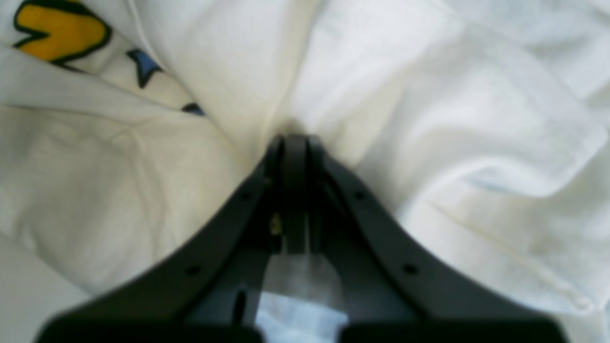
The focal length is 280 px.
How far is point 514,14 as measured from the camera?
145 mm

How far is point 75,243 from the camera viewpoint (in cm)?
14.8

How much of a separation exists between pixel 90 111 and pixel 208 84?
0.080 m

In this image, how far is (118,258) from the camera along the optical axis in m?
0.149

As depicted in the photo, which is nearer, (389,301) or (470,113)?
(389,301)

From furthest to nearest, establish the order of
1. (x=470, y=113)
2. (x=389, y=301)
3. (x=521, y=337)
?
1. (x=470, y=113)
2. (x=389, y=301)
3. (x=521, y=337)

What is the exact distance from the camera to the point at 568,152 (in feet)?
0.431

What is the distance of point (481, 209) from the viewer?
13.2 cm

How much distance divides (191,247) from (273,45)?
0.315 feet

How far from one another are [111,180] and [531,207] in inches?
8.69

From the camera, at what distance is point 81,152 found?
0.508ft

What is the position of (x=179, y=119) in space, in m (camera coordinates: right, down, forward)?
(-0.070, -0.029, 0.156)

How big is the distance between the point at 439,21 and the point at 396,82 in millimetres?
33

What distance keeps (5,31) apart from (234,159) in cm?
16.0

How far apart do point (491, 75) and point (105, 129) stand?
7.83 inches

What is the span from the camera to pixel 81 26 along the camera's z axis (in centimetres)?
15.9

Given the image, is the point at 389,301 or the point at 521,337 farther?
the point at 389,301

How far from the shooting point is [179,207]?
0.484 feet

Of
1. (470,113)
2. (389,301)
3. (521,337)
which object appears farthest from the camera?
(470,113)

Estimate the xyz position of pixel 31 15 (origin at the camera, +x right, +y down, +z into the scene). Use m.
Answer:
(-0.161, -0.092, 0.159)

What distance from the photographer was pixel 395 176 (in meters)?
0.123

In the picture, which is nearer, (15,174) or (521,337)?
(521,337)

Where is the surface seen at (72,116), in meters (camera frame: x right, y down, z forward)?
(-0.132, -0.031, 0.156)
